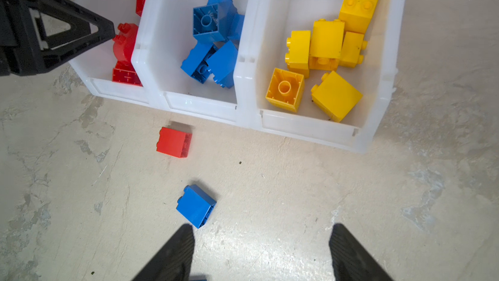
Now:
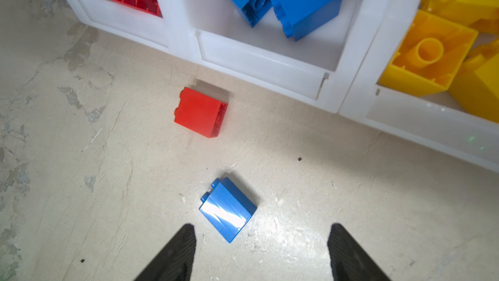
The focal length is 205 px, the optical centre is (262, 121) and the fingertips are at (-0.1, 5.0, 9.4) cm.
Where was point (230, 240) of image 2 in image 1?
[200, 228]
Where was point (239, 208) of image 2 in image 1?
[205, 204]
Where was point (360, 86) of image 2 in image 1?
[250, 110]
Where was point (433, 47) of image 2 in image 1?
[286, 85]
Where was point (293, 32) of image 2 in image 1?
[223, 84]
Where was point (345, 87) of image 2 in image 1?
[245, 112]
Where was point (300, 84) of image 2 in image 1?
[228, 115]
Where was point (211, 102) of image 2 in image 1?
[179, 134]
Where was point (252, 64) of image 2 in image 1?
[200, 107]
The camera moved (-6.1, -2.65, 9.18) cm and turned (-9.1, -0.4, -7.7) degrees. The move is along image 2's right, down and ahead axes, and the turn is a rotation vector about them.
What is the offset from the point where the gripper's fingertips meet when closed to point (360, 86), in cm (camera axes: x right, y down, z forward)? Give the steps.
Same point in image 1: (250, 110)
Lens distortion: small
Without the rotation = (250, 110) rotated by (9.1, 0.4, 7.7) degrees = (255, 75)
Shift in x = 255 - 360 = -105 px
Pixels from centre = 255 - 262 = -7 px
Depth = (focal length * move right - pixels from centre * move ahead) / shift = (205 * (-6.1) - (-7) * 9.18) / (-105) = (-1250.5 - (-64.26)) / (-105) = -1186.24 / (-105) = 11.3 cm
Right of the camera = (x - centre x) * depth / focal length = (360 - 262) * 11.3 / 205 = 5.4 cm
Down from the camera = (y - centre y) * depth / focal length = (86 - 121) * 11.3 / 205 = -1.9 cm
Offset = (right, down, depth) - fingertips = (5.4, -1.9, 11.3) - (-0.1, 5.0, 9.4) = (5.5, -6.9, 1.9) cm
Is that point where the fingertips would close? no
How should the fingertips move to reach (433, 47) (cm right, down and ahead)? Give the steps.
Same point in image 1: (286, 85)
Lens distortion: small
Without the rotation = (286, 85) rotated by (9.1, 0.4, 7.7) degrees = (296, 54)
Shift in x = 296 - 433 = -137 px
Pixels from centre = 296 - 262 = 34 px
Depth = (focal length * move right - pixels from centre * move ahead) / shift = (205 * (-6.1) - 34 * 9.18) / (-137) = (-1250.5 - 312.12) / (-137) = -1562.62 / (-137) = 11.4 cm
Right of the camera: about 9.5 cm
Down from the camera: about -3.8 cm
Offset = (right, down, depth) - fingertips = (9.5, -3.8, 11.4) - (-0.1, 5.0, 9.4) = (9.6, -8.8, 2.0) cm
Is that point where the fingertips would close? no
